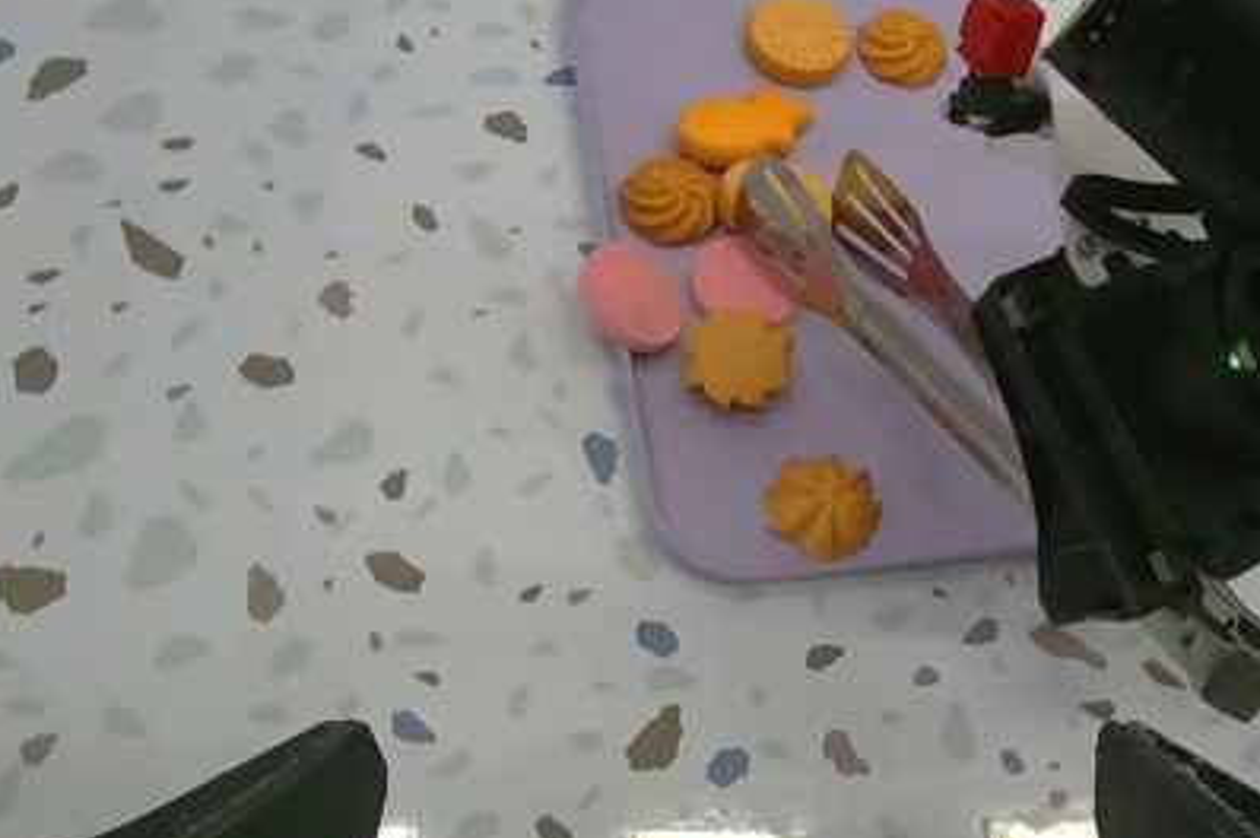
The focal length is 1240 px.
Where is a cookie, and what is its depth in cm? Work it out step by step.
Location: (798, 39)
Edges: (747, 39), (848, 39)
Span in pixels = 848 − 747 = 101 px
Physical span ≈ 4.6 cm
Distance from the camera = focal length × physical span ÷ span in pixels = 1240 × 4.6 ÷ 101 = 56.5 cm
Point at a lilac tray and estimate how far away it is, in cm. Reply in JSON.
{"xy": [658, 20], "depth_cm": 55.3}
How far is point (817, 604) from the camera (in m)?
0.450
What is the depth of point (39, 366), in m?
0.425
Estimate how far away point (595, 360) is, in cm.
47.4
